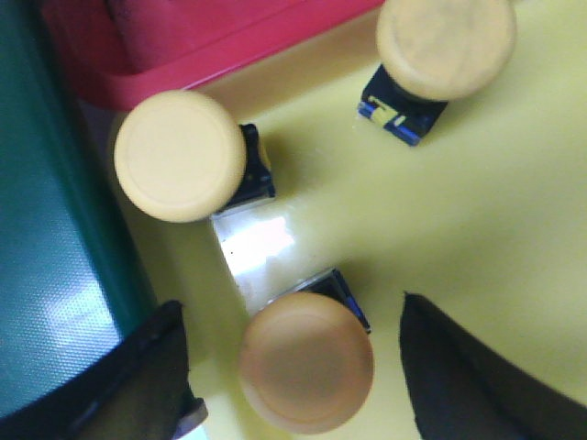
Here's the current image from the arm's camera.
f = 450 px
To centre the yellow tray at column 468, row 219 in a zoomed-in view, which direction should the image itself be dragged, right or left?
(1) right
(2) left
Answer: 2
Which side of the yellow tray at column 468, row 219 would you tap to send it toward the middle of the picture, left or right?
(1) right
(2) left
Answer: 1
